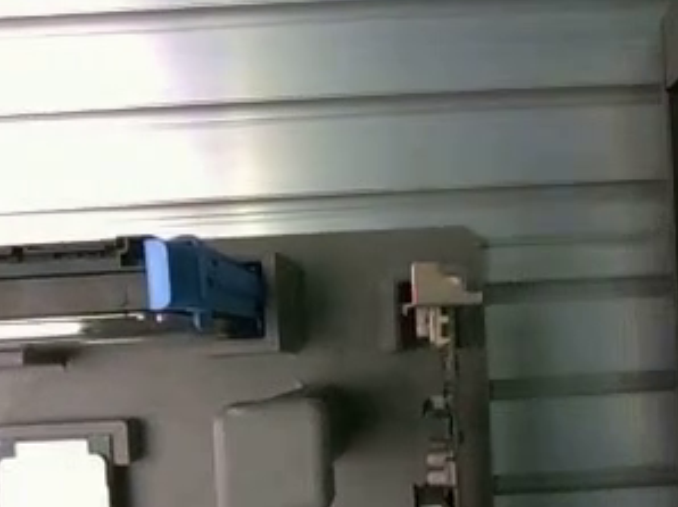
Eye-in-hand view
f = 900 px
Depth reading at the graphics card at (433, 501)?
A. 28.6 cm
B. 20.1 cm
A
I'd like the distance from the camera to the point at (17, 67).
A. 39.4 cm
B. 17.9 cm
A
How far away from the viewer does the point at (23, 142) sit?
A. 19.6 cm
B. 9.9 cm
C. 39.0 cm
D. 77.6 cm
C
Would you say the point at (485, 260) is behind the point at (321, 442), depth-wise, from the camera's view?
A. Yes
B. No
A
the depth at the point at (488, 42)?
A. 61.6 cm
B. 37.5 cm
B
